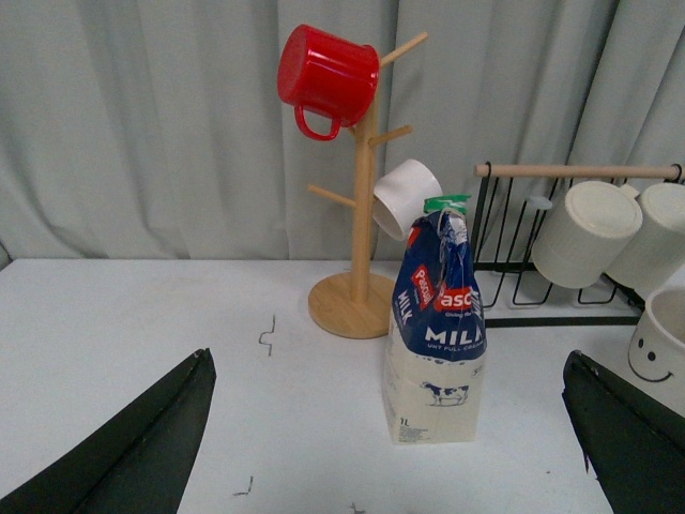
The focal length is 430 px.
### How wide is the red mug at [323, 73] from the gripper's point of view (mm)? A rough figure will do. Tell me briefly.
For the red mug at [323, 73], the width is 87 millimetres.

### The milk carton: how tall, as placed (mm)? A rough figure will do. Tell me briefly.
As it sits, the milk carton is 203 millimetres tall.

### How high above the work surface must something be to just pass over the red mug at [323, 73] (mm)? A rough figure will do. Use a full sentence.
Measured up from the work surface, the highest point of the red mug at [323, 73] is at 308 millimetres.

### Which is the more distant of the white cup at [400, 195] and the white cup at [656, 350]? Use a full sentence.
From the camera's viewpoint, the farther of the white cup at [400, 195] and the white cup at [656, 350] is the white cup at [400, 195].

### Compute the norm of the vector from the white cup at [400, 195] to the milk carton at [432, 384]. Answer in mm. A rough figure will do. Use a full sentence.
The white cup at [400, 195] and the milk carton at [432, 384] are 215 millimetres apart.

